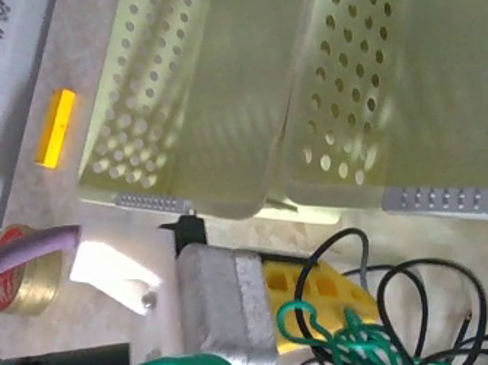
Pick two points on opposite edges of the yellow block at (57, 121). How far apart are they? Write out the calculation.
Physical size ~ 9.1 cm
Endpoints: (45, 165), (66, 90)
Apparent size = sqrt((66 - 45)**2 + (165 - 90)**2) = 78 px
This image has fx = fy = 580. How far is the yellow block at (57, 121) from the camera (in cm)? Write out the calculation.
Depth = focal length * physical size / apparent size = 580 * 9.1 / 78 = 67.7 cm
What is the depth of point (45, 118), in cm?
67.9
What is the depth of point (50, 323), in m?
0.61
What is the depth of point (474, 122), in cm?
31.5
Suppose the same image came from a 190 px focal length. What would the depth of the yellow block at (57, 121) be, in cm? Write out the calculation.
Depth = focal length * physical size / apparent size = 190 * 9.1 / 78 = 22.2 cm
